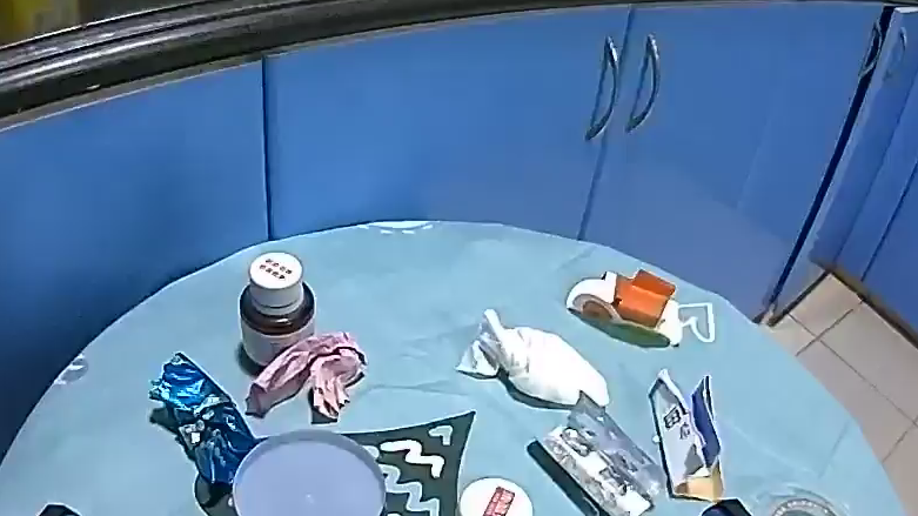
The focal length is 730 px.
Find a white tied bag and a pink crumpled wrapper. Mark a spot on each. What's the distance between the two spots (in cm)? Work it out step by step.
White tied bag: pixel (536, 360), depth: about 42.7 cm
Pink crumpled wrapper: pixel (308, 375), depth: about 42.8 cm
Gap across the image: about 13.6 cm
Depth gap = 42.8 - 42.7 = 0.1 cm
Total distance = sqrt(gap across the image^2 + depth gap^2) = sqrt(13.6^2 + 0.1^2) = 13.6 cm
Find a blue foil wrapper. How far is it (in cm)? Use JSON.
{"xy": [200, 420], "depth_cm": 38.4}
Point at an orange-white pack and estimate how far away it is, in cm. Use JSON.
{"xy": [641, 303], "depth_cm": 46.9}
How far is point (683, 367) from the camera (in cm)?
46.6
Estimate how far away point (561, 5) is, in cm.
56.2
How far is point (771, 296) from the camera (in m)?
1.388
